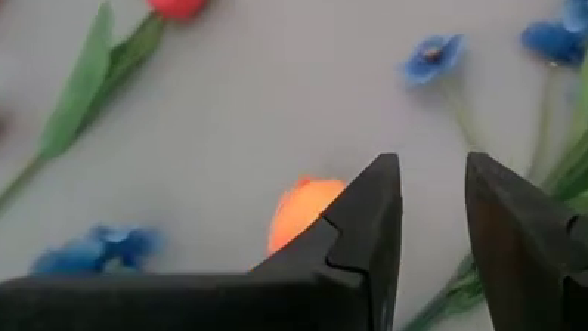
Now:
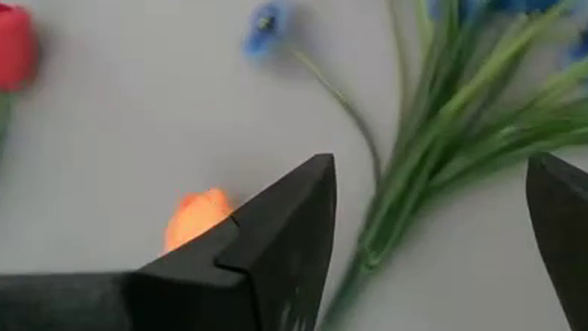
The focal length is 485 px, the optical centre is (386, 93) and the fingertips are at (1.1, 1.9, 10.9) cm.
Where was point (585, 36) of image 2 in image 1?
out of view
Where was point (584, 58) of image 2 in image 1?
out of view
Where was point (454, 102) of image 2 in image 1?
out of view
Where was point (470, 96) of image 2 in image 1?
out of view
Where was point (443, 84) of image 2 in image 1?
[583, 173]
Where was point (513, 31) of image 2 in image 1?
out of view
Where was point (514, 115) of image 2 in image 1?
out of view
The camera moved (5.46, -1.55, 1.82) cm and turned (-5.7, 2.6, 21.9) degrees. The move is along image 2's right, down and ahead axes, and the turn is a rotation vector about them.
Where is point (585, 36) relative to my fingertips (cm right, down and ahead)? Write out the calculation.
Match in image 1: out of view, so can't triangulate
Depth ~ 18.6 cm
Right of the camera = (x - centre x) * depth / focal length = (585 - 386) * 18.6 / 485 = 7.6 cm
Down from the camera = (y - centre y) * depth / focal length = (36 - 93) * 18.6 / 485 = -2.2 cm
Offset = (right, down, depth) - fingertips = (7.6, -2.2, 18.6) - (1.1, 1.9, 10.9) = (6.5, -4.1, 7.7) cm
Would closing now pinch that exact spot? no
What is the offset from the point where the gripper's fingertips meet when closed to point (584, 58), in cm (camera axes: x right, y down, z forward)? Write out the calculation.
Match in image 1: out of view, so can't triangulate
Depth ~ 18.3 cm
Right of the camera = (x - centre x) * depth / focal length = (584 - 386) * 18.3 / 485 = 7.5 cm
Down from the camera = (y - centre y) * depth / focal length = (58 - 93) * 18.3 / 485 = -1.3 cm
Offset = (right, down, depth) - fingertips = (7.5, -1.3, 18.3) - (1.1, 1.9, 10.9) = (6.4, -3.2, 7.4) cm
Would closing now pinch that exact spot? no
